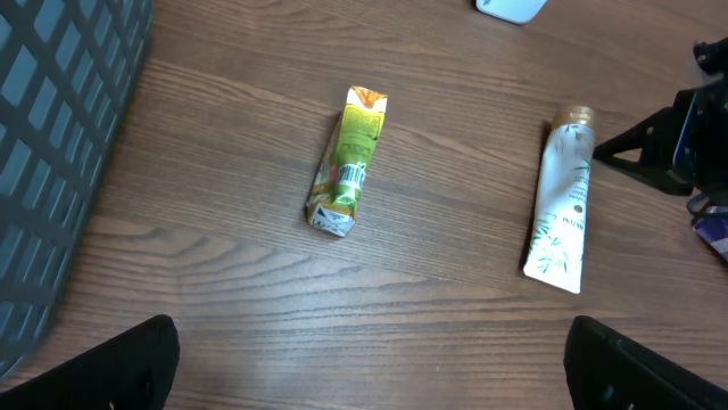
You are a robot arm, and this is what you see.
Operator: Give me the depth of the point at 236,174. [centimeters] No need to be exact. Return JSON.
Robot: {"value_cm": 35}
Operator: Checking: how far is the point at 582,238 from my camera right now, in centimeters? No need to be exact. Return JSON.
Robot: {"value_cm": 40}
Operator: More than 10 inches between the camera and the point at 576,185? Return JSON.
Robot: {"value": true}
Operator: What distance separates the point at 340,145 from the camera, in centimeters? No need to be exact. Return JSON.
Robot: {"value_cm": 33}
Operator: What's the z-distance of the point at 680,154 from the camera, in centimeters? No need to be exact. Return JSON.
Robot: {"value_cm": 28}
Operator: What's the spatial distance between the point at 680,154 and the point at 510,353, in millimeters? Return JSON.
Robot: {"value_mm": 229}
